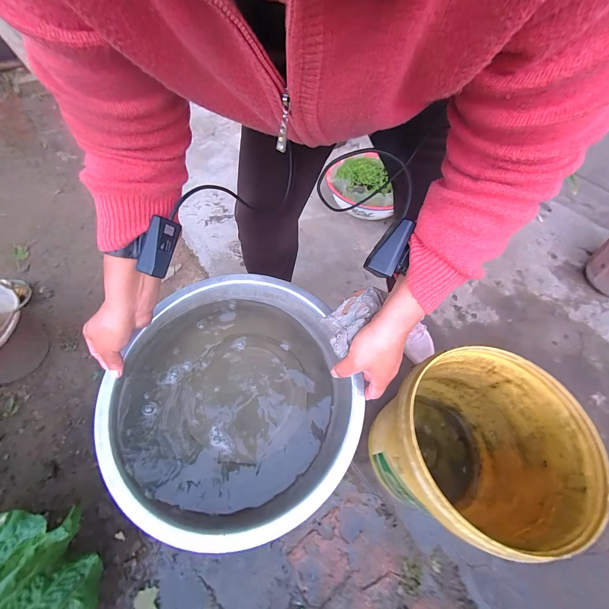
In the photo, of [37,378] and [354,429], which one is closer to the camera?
[354,429]

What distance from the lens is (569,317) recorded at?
102.2 centimetres

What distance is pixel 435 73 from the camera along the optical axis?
0.16m

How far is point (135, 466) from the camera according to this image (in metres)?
0.36

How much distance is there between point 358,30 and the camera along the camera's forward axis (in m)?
0.14

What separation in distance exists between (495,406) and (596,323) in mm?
780

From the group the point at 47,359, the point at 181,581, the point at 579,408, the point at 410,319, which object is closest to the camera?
the point at 410,319

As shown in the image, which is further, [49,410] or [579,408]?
[49,410]

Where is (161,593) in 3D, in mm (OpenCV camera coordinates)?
(-329, 663, 635)

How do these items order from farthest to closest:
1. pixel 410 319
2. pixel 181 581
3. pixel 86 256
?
pixel 86 256, pixel 181 581, pixel 410 319

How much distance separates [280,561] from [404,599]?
29.4cm

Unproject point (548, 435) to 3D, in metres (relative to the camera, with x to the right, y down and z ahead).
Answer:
(0.468, 0.252, 0.531)

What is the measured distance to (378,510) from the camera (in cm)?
70.8

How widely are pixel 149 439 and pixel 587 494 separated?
669 mm

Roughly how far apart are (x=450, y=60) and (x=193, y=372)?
44.7cm

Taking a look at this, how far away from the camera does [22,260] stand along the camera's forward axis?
1.16 m

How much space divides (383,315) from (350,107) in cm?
20.5

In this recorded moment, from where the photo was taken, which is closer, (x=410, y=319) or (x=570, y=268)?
(x=410, y=319)

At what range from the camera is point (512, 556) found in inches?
14.93

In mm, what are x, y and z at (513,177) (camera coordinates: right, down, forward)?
(181, -110, 239)

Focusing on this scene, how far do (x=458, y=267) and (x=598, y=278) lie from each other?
119.8 cm

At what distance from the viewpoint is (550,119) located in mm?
190

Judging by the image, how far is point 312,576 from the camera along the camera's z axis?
64.9cm
